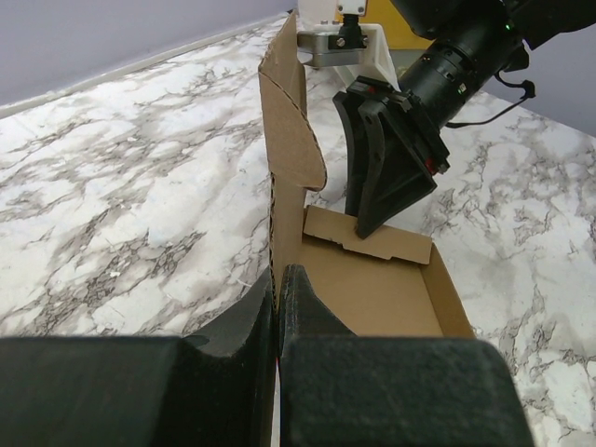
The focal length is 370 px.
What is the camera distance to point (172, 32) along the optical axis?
63.3cm

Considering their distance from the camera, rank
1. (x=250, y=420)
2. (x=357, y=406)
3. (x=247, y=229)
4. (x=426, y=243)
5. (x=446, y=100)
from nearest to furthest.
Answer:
(x=357, y=406)
(x=250, y=420)
(x=446, y=100)
(x=426, y=243)
(x=247, y=229)

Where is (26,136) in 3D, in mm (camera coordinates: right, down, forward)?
(-337, -113, 442)

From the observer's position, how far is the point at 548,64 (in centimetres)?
60.3

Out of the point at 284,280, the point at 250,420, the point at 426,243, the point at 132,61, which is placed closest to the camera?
the point at 250,420

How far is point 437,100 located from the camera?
28.7 cm

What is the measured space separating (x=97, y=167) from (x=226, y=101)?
0.207 metres

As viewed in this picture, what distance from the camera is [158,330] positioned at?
30.1cm

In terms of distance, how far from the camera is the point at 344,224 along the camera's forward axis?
342 millimetres

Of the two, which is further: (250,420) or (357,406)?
(250,420)

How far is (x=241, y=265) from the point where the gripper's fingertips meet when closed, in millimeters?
209

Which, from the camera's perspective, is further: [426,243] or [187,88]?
[187,88]

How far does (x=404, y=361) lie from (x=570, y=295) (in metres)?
0.433

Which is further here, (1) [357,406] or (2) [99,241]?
(2) [99,241]

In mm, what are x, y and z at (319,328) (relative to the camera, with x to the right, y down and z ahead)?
(4, 22, 82)

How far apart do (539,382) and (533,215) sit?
0.708ft

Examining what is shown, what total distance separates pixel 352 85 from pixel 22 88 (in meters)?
0.476

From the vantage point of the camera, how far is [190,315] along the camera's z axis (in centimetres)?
31.3

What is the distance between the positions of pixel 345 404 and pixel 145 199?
40.5 centimetres

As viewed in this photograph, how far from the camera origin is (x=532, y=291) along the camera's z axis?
0.367 meters

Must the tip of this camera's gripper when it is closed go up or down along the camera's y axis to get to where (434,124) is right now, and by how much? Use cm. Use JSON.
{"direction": "up", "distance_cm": 10.2}

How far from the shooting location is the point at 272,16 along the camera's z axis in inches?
30.69

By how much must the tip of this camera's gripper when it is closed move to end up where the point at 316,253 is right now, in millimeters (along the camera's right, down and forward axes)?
(21, 5, 195)

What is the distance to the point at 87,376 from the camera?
3.1 cm

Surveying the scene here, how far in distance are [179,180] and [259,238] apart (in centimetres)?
12.6

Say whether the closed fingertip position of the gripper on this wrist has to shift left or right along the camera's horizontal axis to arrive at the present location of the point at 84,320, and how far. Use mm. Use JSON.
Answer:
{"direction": "left", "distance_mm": 173}

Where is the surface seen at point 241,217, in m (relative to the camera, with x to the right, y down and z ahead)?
(-0.064, -0.012, 0.392)
